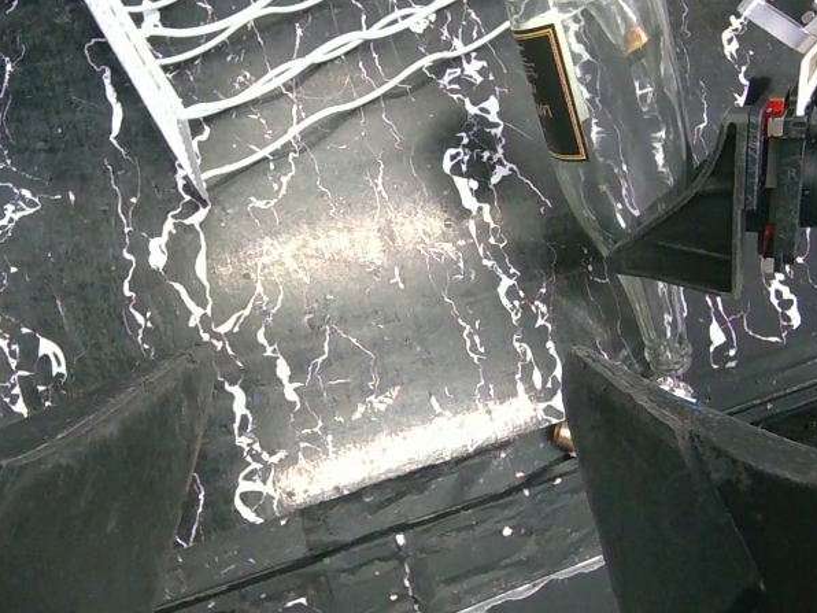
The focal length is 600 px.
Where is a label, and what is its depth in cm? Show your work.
Pixel: (539, 44)
Opposite edges: (534, 27), (571, 159)
Span in pixels = sqrt((571 - 534)**2 + (159 - 27)**2) = 137 px
Physical span ~ 7.7 cm
Depth = focal length * physical span / span in pixels = 600 * 7.7 / 137 = 33.7 cm
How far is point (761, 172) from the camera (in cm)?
30.3
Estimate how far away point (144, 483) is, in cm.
11.1
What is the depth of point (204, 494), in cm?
37.3
